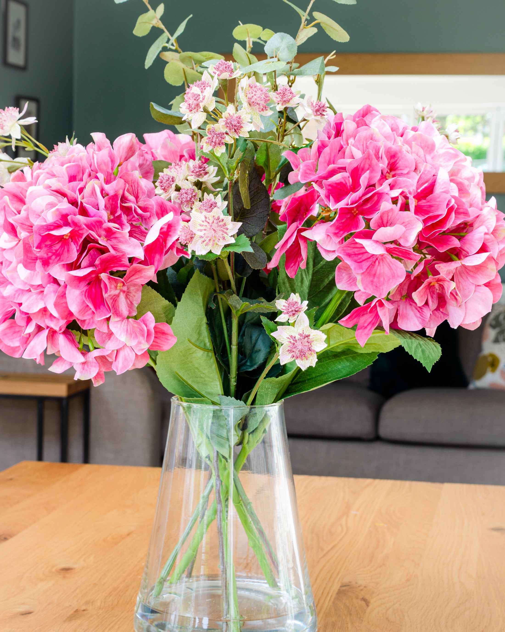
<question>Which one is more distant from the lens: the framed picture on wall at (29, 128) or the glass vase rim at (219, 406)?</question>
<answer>framed picture on wall</answer>
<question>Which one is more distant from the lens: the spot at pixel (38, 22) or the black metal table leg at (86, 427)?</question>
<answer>spot at pixel (38, 22)</answer>
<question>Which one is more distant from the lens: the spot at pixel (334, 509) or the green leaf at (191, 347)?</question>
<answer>spot at pixel (334, 509)</answer>
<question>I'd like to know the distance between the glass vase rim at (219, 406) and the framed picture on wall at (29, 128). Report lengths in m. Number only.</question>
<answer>3.77</answer>
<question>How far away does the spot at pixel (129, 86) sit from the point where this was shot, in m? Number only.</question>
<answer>5.21</answer>
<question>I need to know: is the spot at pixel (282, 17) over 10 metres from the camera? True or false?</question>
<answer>False</answer>
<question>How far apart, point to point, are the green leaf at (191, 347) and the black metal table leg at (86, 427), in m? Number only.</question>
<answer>1.94</answer>
